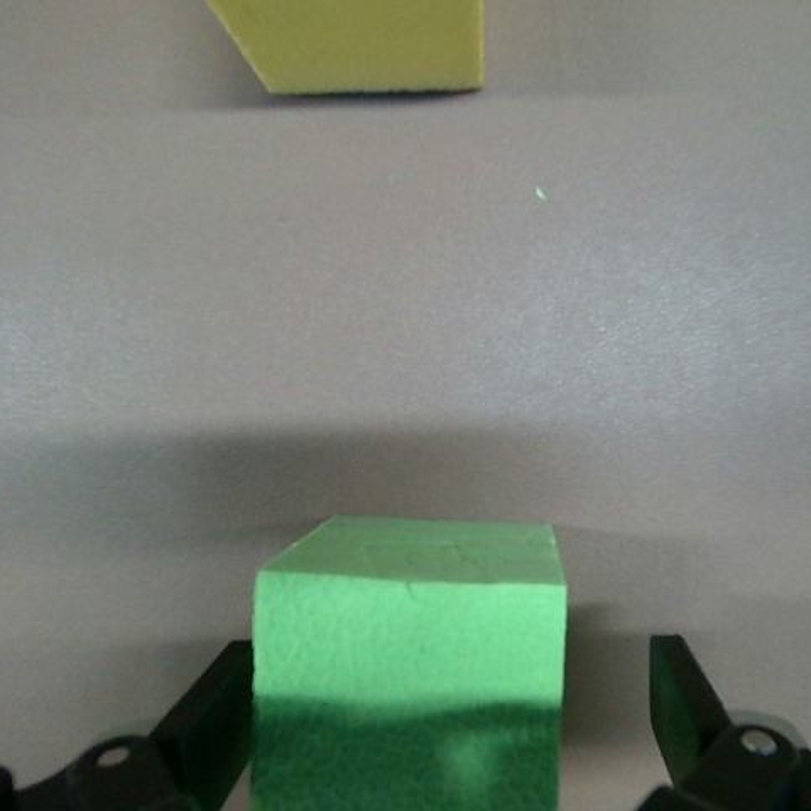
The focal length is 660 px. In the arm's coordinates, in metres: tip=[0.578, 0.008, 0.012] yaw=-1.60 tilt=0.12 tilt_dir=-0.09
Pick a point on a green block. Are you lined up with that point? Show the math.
Green block: pixel (409, 651)
Where the gripper would land: (459, 646)
Error right in the image ≈ -0.007 m
Error up in the image ≈ 0.013 m
Image right, in the arm's axes = (cos(yaw), sin(yaw)) = (cos(-1.60), sin(-1.60)) = (-0.029, -1.000)
Image up, in the arm's axes = (-sin(yaw), cos(yaw)) = (1.000, -0.029)
Move = error right × image right + error up × image up = -0.007 × (-0.029, -1.000) + 0.013 × (1.000, -0.029) = (0.013, 0.007) m
Target = tip + move = (0.578, 0.008) + (0.013, 0.007) = (0.591, 0.015) m
Distance to move = √(0.013² + 0.007²) = 0.015 m
Lined up (within 0.02 m)? 0.015 < 0.02, so yes
